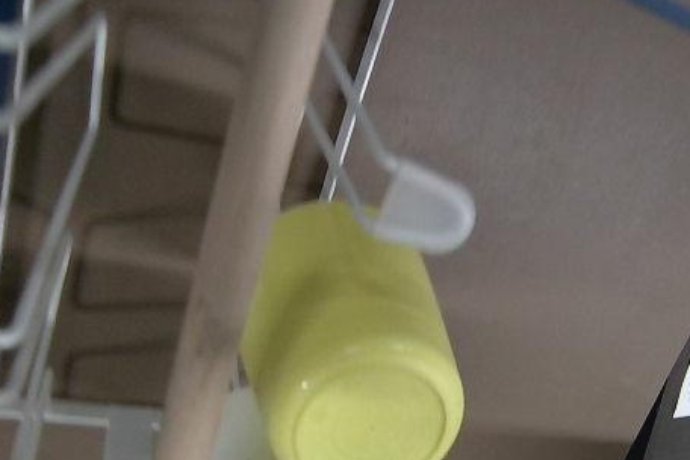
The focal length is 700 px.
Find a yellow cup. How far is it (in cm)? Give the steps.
Location: (353, 374)
Endpoints: (251, 380), (440, 317)
Size in pixels = √((440 - 251)² + (380 - 317)²) = 199 px
Real size ≈ 5.9 cm
Depth = focal length · real size / size in pixels = 700 · 5.9 / 199 = 20.8 cm
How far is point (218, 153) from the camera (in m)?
0.306
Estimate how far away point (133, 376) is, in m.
0.342
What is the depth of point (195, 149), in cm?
30.2
